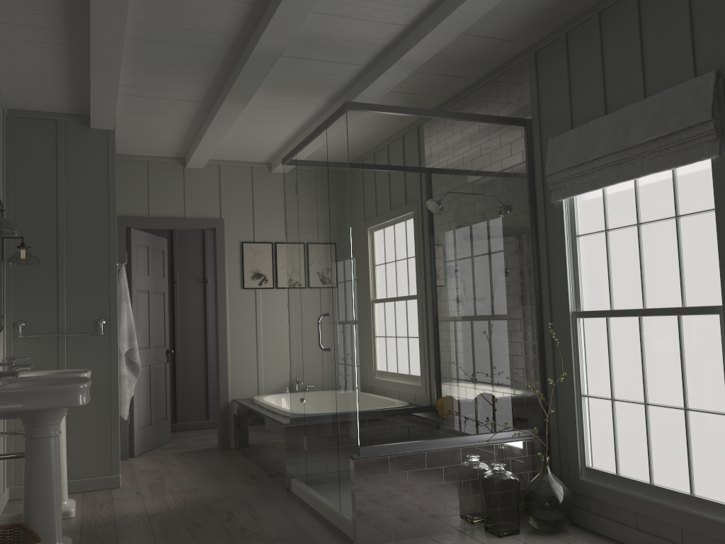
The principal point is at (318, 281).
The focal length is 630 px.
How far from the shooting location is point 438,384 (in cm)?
349

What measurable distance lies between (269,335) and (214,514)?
2.46 metres

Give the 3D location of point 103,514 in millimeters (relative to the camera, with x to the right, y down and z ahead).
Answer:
(-1359, 1470, 3952)

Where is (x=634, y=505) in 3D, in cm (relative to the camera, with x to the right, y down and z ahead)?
(156, 110, 309)

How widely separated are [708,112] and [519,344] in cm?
158

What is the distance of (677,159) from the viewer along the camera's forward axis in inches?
111

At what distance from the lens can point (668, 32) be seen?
2.89 m

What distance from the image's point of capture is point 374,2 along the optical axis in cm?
319

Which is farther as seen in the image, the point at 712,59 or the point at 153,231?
the point at 153,231

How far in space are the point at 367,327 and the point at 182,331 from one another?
4209 mm

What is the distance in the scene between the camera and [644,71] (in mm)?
3023

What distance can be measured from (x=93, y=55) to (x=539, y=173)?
2644mm

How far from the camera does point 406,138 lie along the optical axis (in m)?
3.54

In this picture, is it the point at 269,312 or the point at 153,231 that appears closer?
the point at 269,312

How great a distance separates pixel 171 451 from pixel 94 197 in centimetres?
255

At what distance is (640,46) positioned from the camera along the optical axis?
119 inches

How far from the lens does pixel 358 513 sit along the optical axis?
323cm

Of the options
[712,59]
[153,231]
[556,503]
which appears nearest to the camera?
[712,59]

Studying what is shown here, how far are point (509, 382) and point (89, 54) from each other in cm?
312

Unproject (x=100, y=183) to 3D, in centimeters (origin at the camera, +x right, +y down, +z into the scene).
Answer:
(-165, -74, 473)

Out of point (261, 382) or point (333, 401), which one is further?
point (261, 382)

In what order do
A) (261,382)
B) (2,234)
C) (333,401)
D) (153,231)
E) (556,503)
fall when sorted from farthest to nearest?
(153,231)
(261,382)
(333,401)
(556,503)
(2,234)

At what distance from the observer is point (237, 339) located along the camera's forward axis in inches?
238
